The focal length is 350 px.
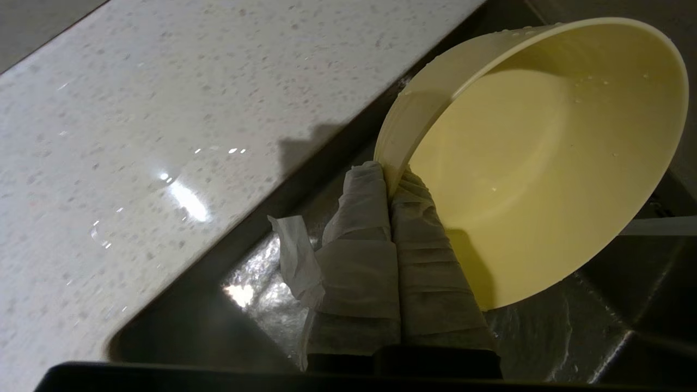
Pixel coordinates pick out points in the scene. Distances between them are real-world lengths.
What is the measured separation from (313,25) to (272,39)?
2.9cm

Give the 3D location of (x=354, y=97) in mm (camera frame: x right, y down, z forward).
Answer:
(3, -66, 234)

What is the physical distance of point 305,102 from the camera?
230 mm

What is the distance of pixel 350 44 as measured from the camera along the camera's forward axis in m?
0.235

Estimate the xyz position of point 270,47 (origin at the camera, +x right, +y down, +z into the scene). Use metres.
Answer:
(-0.052, -0.098, 0.228)

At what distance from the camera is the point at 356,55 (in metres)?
0.235

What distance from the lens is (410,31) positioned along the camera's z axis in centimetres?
24.4

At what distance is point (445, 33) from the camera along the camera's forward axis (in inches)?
9.89

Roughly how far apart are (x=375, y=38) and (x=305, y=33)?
0.155 ft

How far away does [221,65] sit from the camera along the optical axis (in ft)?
0.729

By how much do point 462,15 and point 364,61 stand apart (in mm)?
85

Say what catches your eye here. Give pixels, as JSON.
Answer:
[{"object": "pale yellow bowl", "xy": [538, 158]}]

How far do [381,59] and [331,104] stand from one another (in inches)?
1.87

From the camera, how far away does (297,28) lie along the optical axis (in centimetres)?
23.1

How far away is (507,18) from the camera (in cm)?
29.5
